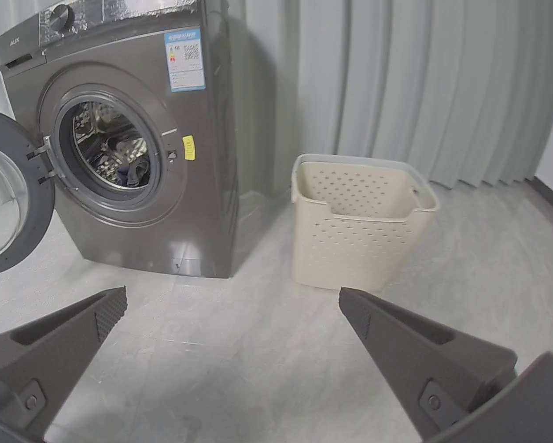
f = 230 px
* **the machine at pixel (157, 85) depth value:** 34.2 cm
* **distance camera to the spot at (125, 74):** 32.0 cm
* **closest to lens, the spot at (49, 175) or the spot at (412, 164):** the spot at (49, 175)
